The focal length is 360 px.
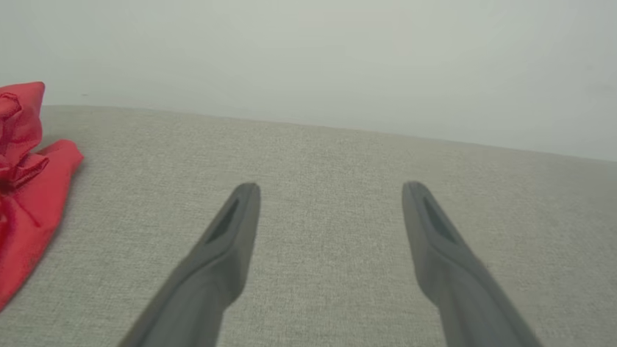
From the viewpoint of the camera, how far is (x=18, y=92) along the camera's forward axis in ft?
1.048

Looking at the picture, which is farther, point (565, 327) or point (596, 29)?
point (596, 29)

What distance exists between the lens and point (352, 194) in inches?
13.35

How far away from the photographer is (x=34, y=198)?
0.962ft

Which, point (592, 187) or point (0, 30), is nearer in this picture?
point (592, 187)

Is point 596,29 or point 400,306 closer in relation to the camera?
point 400,306

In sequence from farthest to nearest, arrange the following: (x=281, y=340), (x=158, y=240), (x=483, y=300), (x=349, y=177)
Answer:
1. (x=349, y=177)
2. (x=158, y=240)
3. (x=281, y=340)
4. (x=483, y=300)

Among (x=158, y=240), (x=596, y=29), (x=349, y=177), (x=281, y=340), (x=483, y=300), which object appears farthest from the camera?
(x=596, y=29)

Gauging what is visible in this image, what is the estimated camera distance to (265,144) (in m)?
0.417

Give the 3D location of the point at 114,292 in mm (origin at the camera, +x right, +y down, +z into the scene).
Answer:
(-124, 76, 240)

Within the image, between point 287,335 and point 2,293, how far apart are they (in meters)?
0.174

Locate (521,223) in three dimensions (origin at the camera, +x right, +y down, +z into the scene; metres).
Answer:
(0.201, 0.047, 0.323)

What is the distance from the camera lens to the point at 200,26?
56.8 centimetres

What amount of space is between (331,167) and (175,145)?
16.7cm

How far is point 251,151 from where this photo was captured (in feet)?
1.298

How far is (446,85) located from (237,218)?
582mm

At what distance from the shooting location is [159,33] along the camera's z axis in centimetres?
57.7

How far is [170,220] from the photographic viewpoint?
296 mm

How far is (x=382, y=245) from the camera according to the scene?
0.941ft

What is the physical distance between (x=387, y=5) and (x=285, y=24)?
0.159 metres

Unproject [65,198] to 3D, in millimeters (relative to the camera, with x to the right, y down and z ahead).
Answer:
(-193, 20, 301)

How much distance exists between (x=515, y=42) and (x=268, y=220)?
50.7 centimetres
